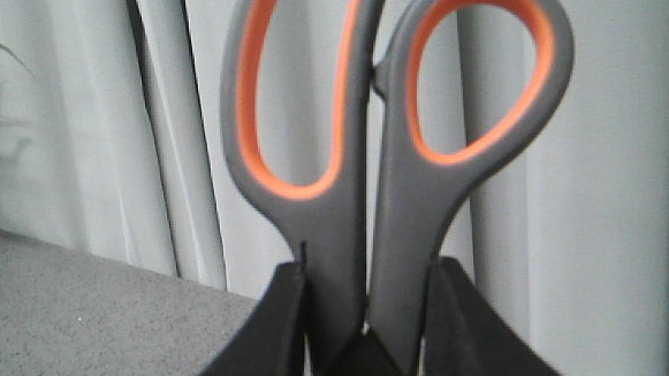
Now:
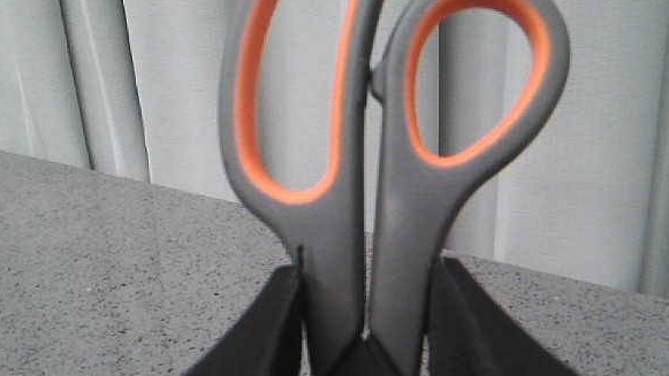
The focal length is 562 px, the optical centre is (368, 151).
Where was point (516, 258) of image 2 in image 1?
hidden
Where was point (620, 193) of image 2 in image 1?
[638, 321]
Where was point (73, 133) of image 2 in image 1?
[163, 247]
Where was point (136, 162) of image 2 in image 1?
[215, 270]
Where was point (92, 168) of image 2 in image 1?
[179, 277]
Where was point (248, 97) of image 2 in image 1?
moved
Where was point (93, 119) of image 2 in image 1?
[180, 234]
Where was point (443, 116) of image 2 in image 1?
[478, 243]
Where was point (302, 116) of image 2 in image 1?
hidden
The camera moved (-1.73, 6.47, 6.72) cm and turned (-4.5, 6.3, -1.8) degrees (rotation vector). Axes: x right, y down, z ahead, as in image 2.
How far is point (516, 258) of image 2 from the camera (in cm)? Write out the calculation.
Match in image 1: hidden, so can't triangulate
Estimated depth ≈ 38.7 cm
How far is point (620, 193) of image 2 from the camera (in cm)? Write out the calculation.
Match in image 1: (638, 321)
Lens distortion: small
Corrected for the turn = (638, 321) rotated by (4.5, -6.3, 1.8) degrees = (557, 274)
Parallax in y = 274 - 193 = 81 px
Pixels from centre = 274 - 151 = 123 px
Depth = (focal length × move down - pixels from centre × move ahead) / parallax = (562 × 6.47 - 123 × 6.72) / 81 = (3636.14 - 826.56) / 81 = 2809.58 / 81 = 34.7 cm
